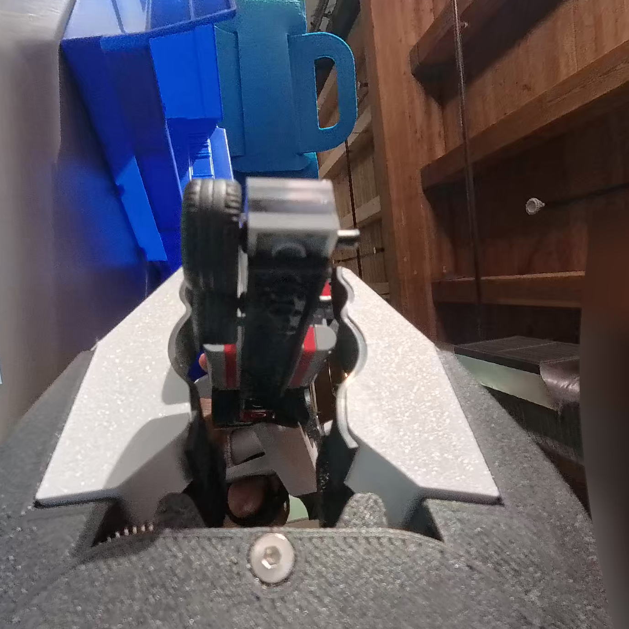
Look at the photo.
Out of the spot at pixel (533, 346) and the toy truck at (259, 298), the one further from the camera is the spot at pixel (533, 346).
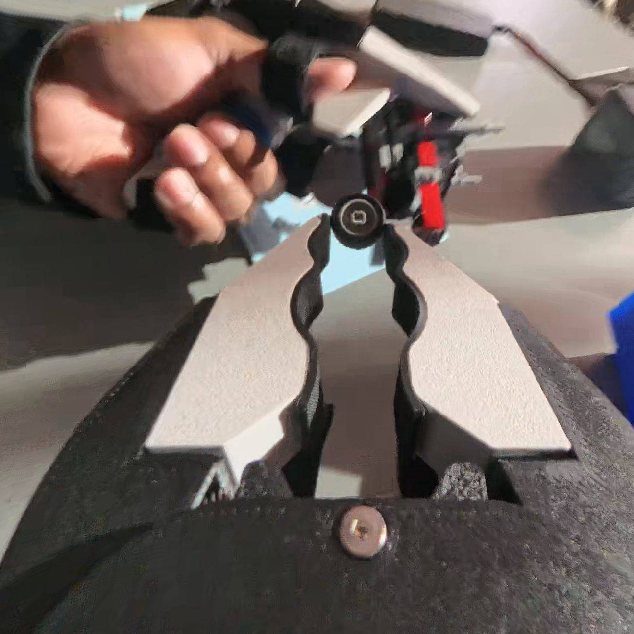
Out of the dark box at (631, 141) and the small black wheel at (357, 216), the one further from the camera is the dark box.
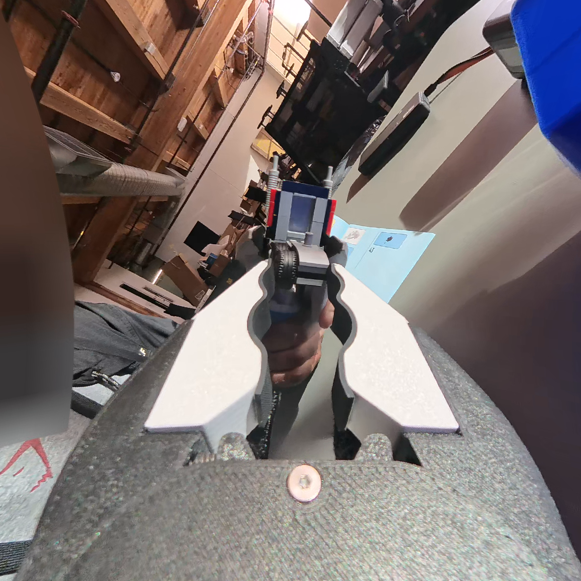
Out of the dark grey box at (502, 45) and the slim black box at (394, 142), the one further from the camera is the slim black box.
